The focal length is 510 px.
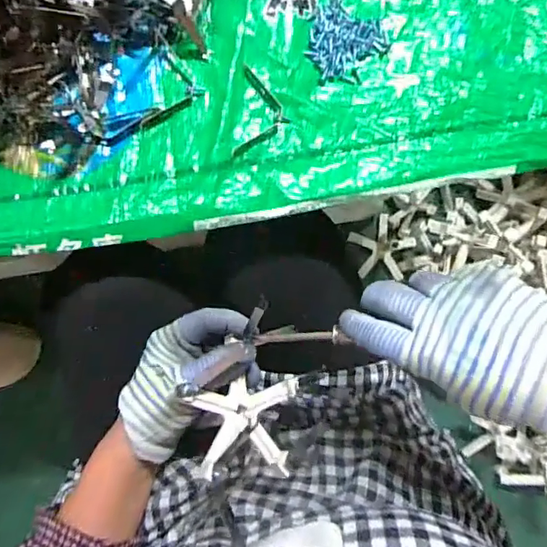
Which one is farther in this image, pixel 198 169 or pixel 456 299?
pixel 198 169

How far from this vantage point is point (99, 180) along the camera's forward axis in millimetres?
392

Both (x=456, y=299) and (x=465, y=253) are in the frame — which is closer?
(x=456, y=299)

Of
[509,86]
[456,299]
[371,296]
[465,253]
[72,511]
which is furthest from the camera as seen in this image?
[465,253]

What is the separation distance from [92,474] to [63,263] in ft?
1.571

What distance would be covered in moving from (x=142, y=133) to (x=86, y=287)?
48.4 cm

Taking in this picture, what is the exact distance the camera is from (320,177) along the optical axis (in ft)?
1.320

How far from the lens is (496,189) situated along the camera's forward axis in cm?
81.4

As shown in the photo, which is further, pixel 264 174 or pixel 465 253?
pixel 465 253

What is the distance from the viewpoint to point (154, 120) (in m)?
0.402

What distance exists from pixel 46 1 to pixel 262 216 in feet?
0.735

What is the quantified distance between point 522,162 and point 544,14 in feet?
0.424

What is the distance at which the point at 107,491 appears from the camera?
385 mm

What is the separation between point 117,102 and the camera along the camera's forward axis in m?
0.399

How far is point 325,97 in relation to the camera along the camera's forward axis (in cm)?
41.0

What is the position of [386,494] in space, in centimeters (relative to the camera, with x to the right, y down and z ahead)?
(8.8, 17.2, 39.6)

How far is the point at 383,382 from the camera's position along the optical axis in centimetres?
46.6

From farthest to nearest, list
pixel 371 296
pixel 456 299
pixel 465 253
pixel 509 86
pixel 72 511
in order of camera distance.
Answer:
pixel 465 253, pixel 509 86, pixel 72 511, pixel 371 296, pixel 456 299

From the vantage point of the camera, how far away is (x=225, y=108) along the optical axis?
0.400 metres

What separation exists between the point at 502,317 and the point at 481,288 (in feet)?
0.063

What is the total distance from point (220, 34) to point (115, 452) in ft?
1.100

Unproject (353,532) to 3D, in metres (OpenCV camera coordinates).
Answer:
(0.047, 0.152, 0.300)

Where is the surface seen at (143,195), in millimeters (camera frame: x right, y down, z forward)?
(-99, -59, 389)
